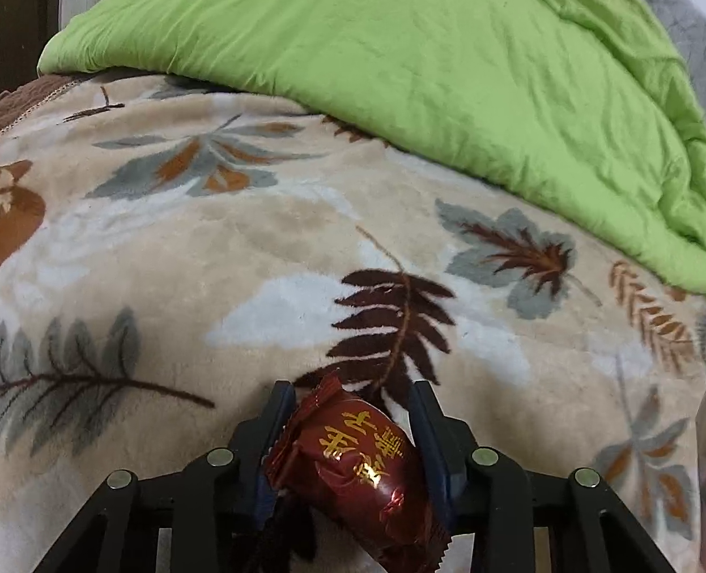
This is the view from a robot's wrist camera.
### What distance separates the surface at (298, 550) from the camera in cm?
Depth: 9 cm.

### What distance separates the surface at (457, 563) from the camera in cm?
Depth: 10 cm.

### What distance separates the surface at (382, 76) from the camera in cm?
Depth: 28 cm.

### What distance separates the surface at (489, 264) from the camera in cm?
Depth: 23 cm.

